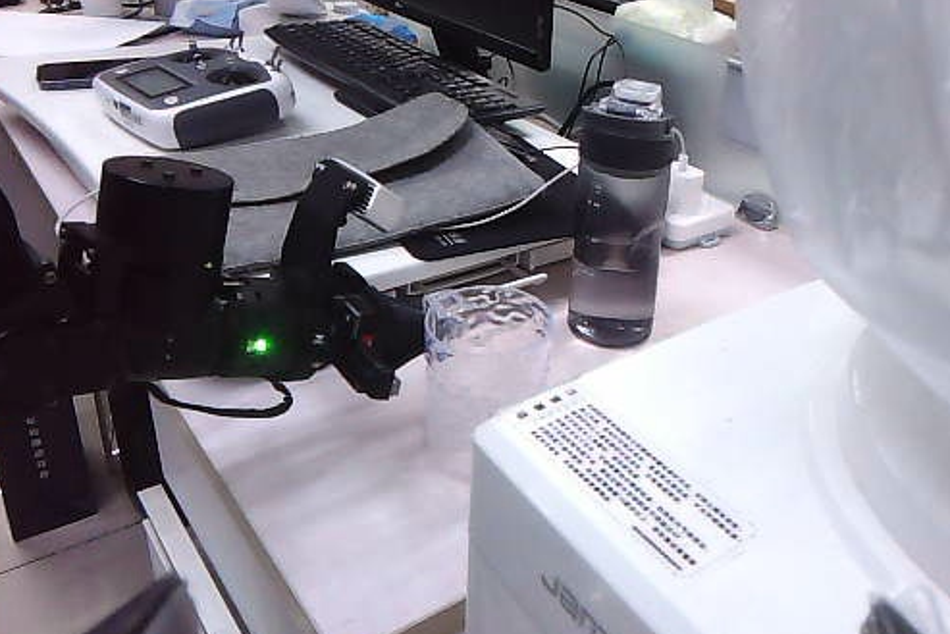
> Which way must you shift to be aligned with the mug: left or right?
left
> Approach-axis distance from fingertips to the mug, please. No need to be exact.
0.34 m
